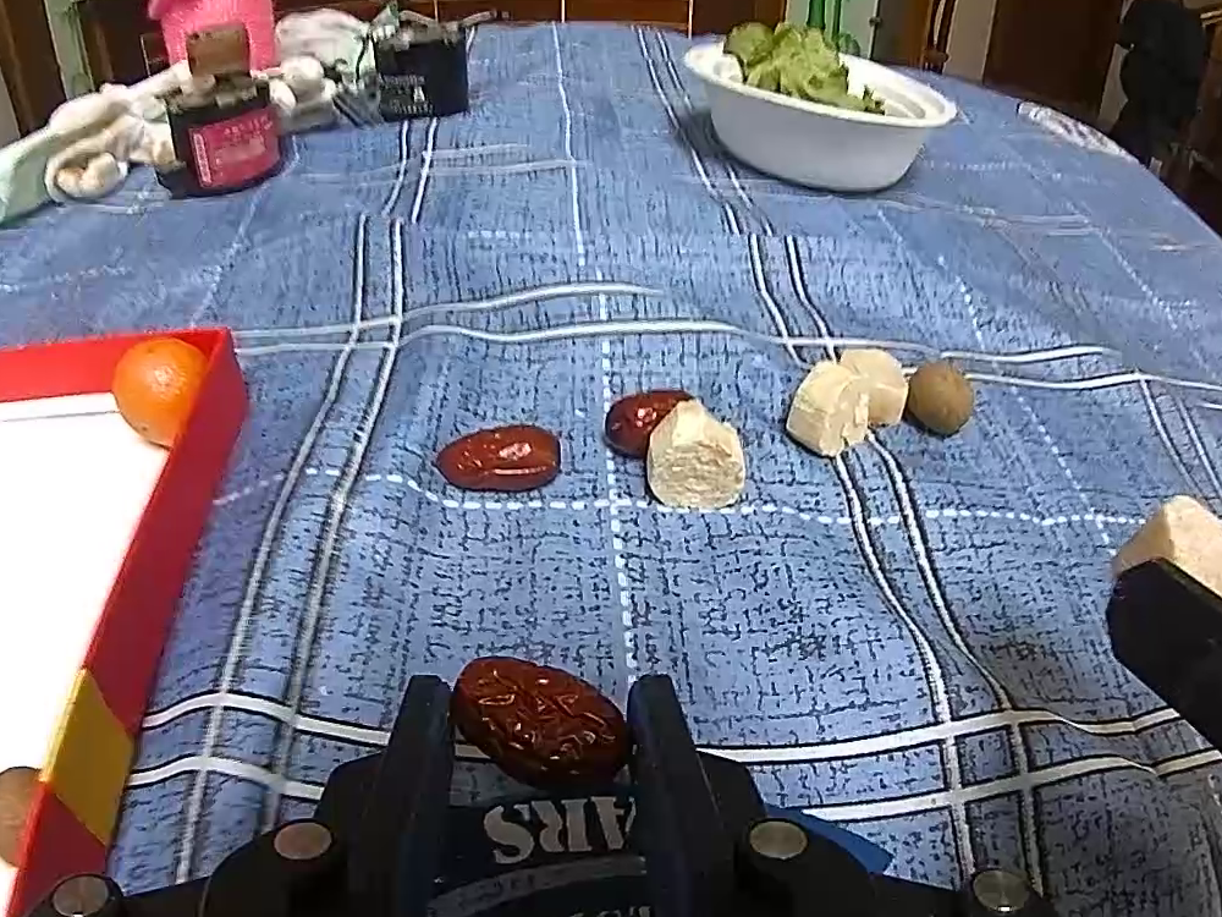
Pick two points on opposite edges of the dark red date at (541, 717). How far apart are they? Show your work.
Actual size ≈ 1.9 cm
Edge pixels: (517, 779), (560, 670)
Size in the image = √((560 - 517)² + (779 - 670)²) = 117 px
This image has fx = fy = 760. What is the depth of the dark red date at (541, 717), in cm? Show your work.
Distance from the camera = focal length · actual size / size in the image = 760 · 1.9 / 117 = 12.3 cm
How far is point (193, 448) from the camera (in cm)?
18.2
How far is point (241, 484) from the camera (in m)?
0.199
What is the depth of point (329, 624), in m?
0.161
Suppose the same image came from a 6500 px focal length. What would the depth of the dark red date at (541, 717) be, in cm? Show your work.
Distance from the camera = focal length · actual size / size in the image = 6500 · 1.9 / 117 = 105.6 cm
